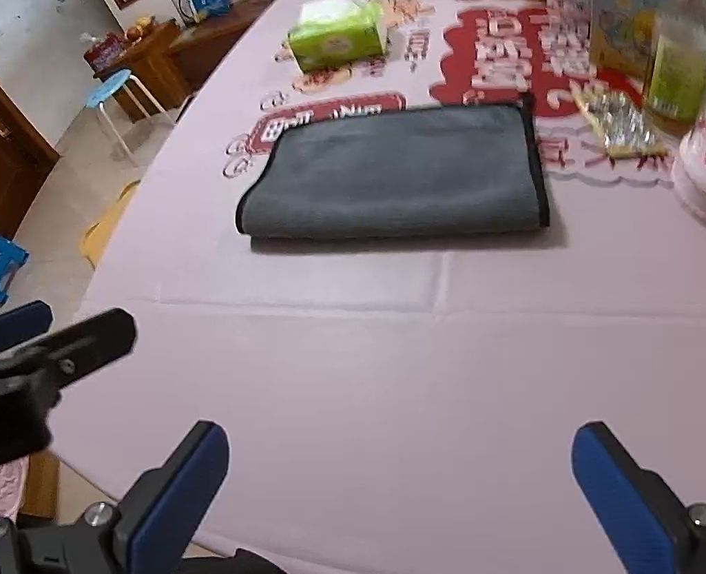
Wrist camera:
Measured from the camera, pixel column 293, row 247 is 42.0 cm away.
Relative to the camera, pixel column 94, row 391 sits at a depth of 41.7 cm.
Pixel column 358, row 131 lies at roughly 46.6 cm from the camera.
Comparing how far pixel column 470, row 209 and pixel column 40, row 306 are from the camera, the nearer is pixel column 40, row 306.
